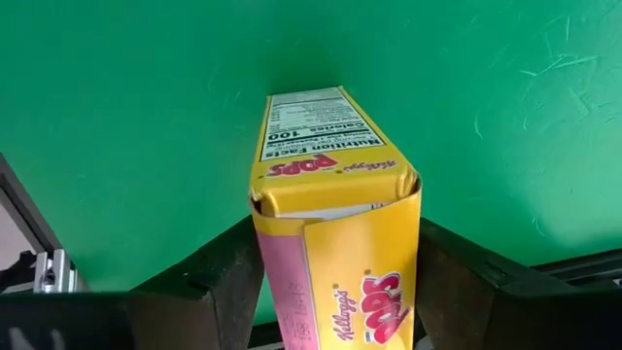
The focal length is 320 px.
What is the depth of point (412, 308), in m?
0.09
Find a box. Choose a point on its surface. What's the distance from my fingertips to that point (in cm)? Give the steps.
Where the fingertips would meet: at (338, 227), depth ≈ 10.9 cm
Box: at (335, 183), depth ≈ 7.4 cm
Ahead = object depth - fingertip depth = 7.4 - 10.9 = -3.5 cm
Right of the fingertips ≈ -0.4 cm
Down from the fingertips ≈ -1.6 cm
Straight-line distance = √(ahead² + right² + down²) = √((-3.5)² + (-0.4)² + (-1.6)²) = 3.9 cm
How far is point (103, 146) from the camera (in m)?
0.20
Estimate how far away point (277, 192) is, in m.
0.07
